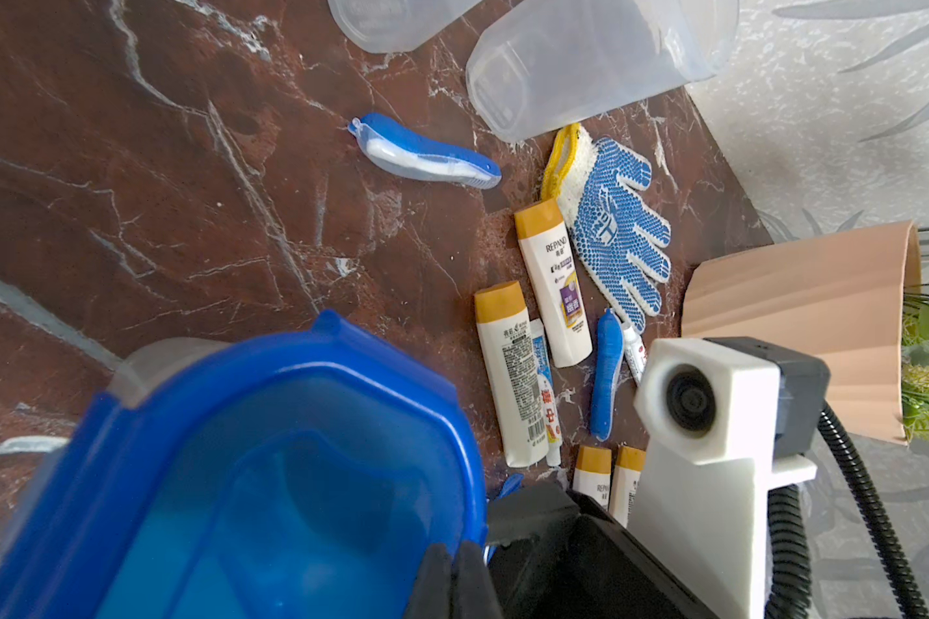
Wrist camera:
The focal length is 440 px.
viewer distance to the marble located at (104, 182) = 6.9 inches
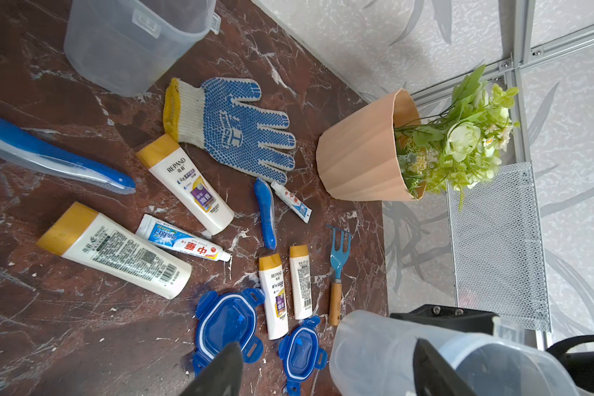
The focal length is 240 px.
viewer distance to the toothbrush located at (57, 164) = 8.3 inches
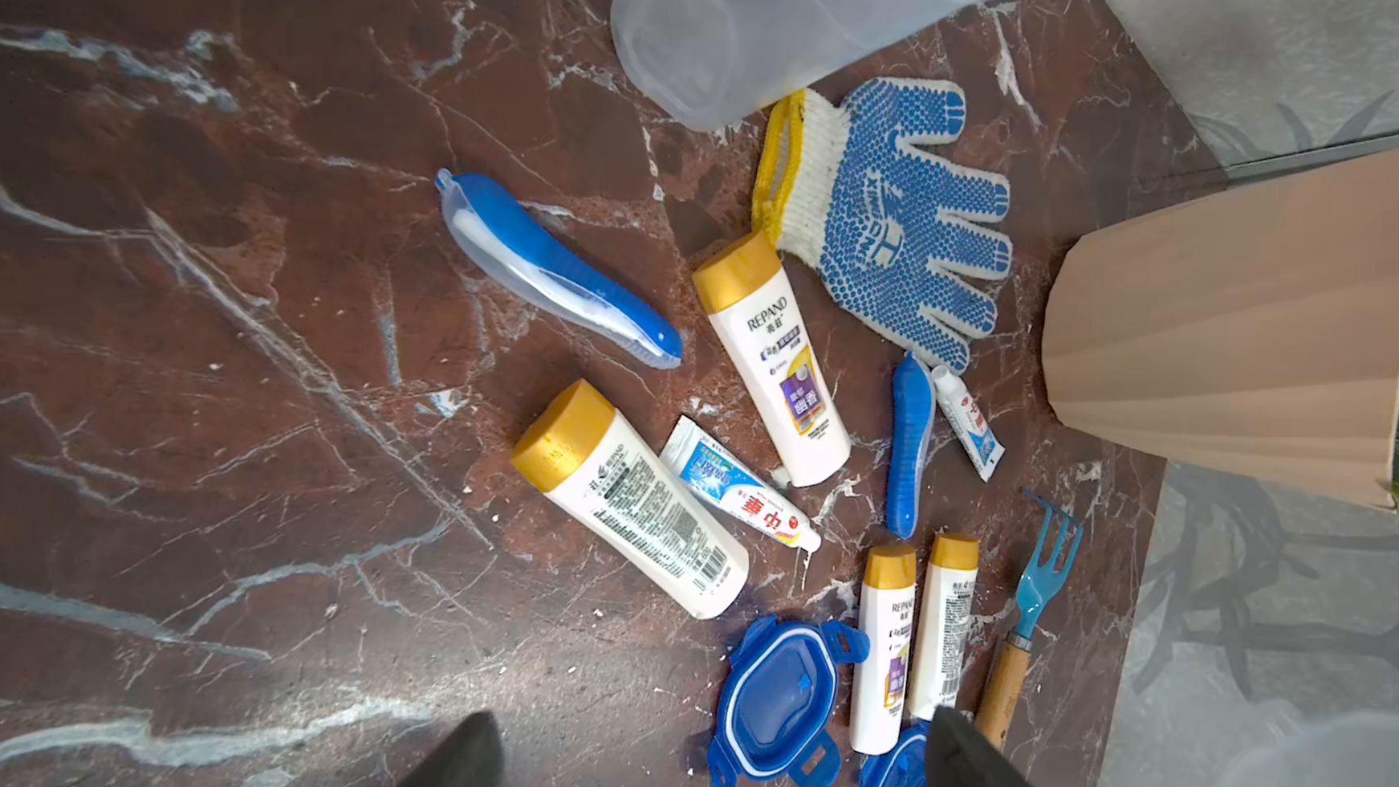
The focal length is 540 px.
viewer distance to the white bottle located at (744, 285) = 9.5 inches
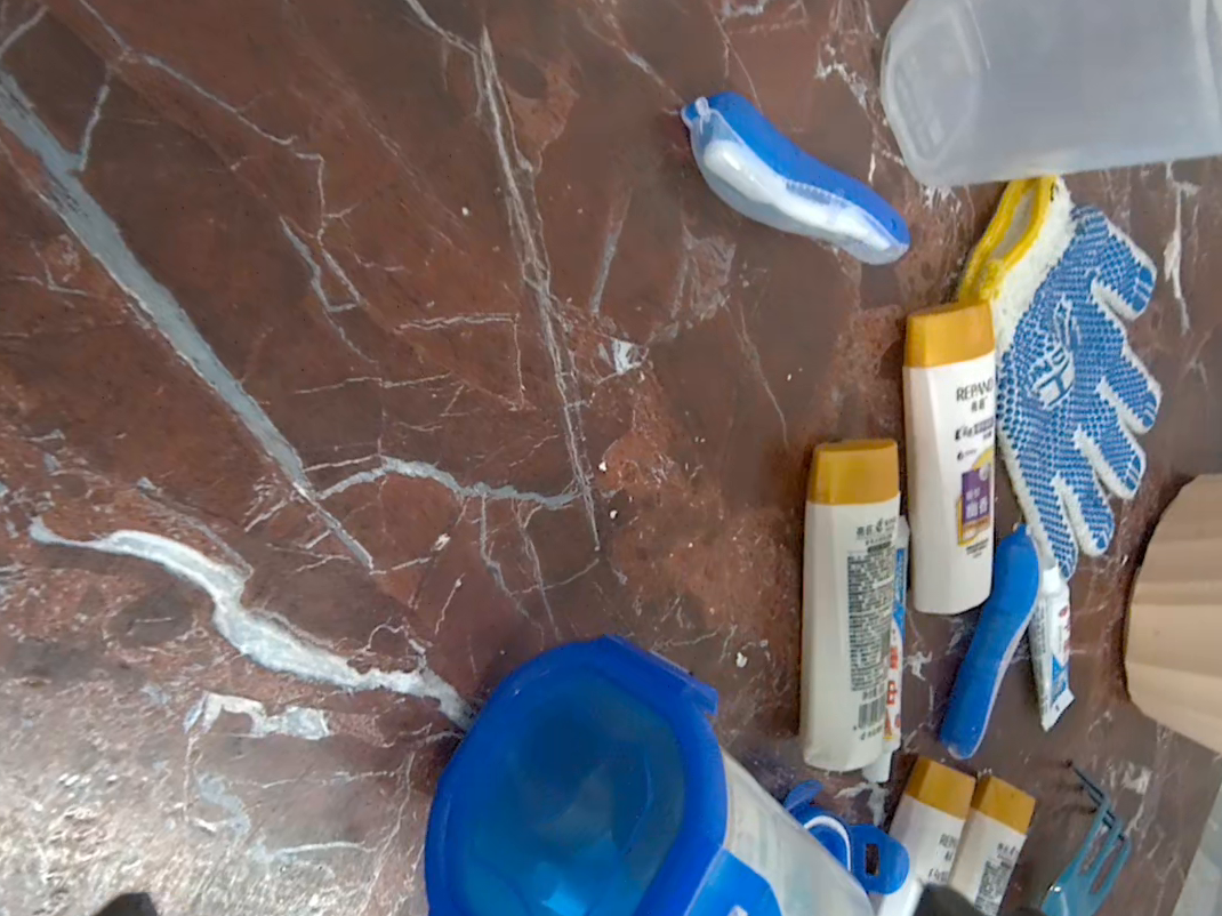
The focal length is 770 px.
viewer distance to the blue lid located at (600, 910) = 6.8 inches
